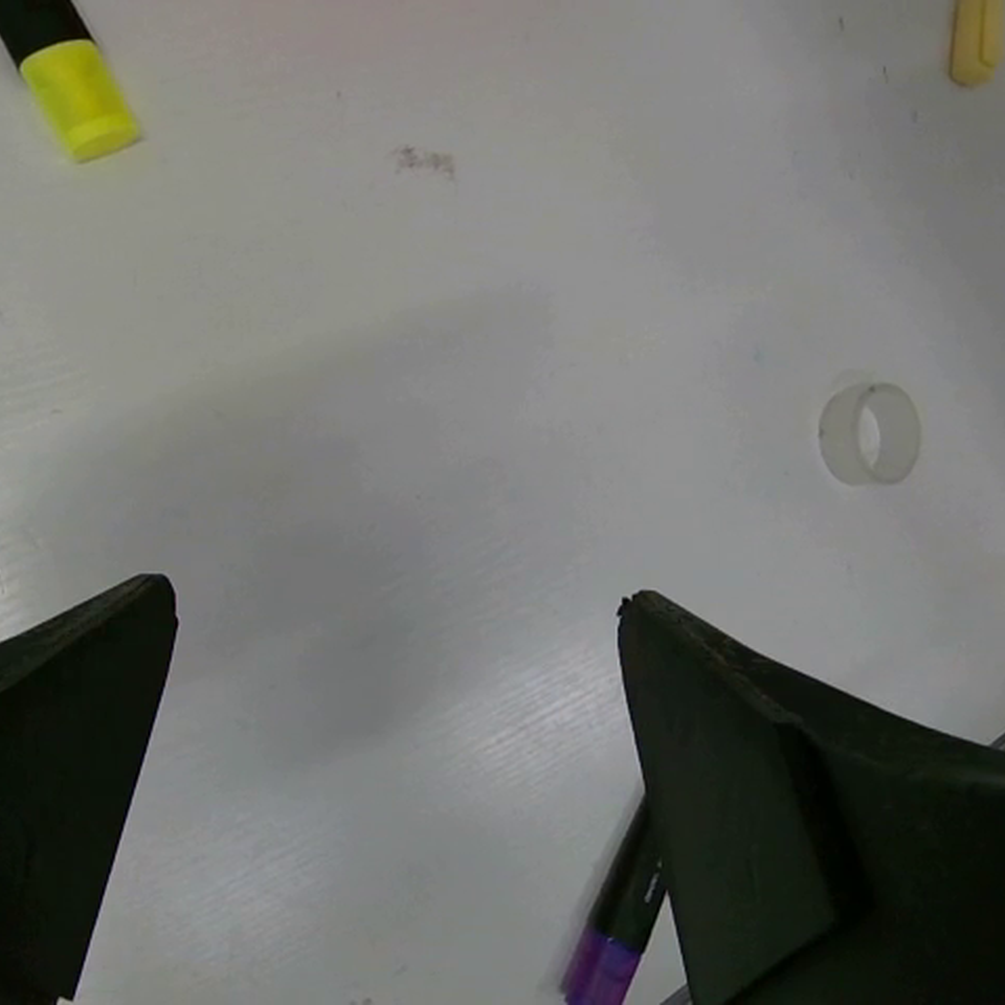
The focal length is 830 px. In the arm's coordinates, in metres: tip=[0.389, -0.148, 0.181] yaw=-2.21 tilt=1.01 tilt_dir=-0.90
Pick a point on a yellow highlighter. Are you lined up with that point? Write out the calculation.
Yellow highlighter: pixel (45, 36)
Going straight down, the gripper lands at: (237, 586)
Error right in the image ≈ -0.072 m
Error up in the image ≈ 0.182 m
Image right, in the arm's axes = (cos(yaw), sin(yaw)) = (cos(-2.21), sin(-2.21)) = (-0.597, -0.803)
Image up, in the arm's axes = (-sin(yaw), cos(yaw)) = (0.803, -0.597)
Move = error right × image right + error up × image up = -0.072 × (-0.597, -0.803) + 0.182 × (0.803, -0.597) = (0.189, -0.051) m
Goal = tip + move = (0.389, -0.148) + (0.189, -0.051) = (0.578, -0.199) m
Length of the move = √(0.189² + (-0.051)²) = 0.196 m
Lined up (within 0.02 m)? 0.196 ≥ 0.02, so no
